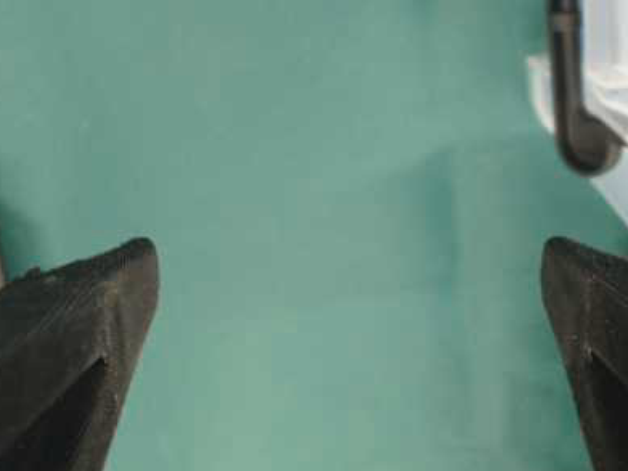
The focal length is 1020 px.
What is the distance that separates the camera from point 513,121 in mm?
402

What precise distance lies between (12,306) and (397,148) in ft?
0.938

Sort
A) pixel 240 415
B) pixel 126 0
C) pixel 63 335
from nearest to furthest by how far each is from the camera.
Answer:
pixel 63 335 < pixel 126 0 < pixel 240 415

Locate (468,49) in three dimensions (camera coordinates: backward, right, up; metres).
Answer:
(-0.392, 0.059, 0.072)

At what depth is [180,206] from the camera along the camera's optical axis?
0.410 meters

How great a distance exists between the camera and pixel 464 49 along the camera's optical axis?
0.392 m

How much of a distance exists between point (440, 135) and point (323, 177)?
0.049 m

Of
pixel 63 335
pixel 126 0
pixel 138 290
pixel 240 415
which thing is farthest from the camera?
pixel 240 415

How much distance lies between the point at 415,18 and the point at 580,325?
10.09 inches

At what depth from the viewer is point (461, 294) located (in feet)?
1.401

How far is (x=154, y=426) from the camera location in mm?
445

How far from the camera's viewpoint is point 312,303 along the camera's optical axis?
42.7 cm

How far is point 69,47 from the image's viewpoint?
388 mm

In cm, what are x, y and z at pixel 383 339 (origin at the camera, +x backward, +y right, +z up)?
(-43.3, 2.9, -4.4)

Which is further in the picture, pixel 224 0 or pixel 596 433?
pixel 224 0

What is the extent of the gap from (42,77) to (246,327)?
0.130 metres

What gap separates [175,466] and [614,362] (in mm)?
341

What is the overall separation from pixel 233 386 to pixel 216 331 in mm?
27

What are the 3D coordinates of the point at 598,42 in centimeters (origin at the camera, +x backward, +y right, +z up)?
(-24.4, 6.8, 4.6)

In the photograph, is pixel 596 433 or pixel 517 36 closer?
pixel 596 433

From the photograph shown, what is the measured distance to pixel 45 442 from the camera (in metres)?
0.137

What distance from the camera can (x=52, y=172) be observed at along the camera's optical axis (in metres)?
0.404

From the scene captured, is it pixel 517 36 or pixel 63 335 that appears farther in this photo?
pixel 517 36
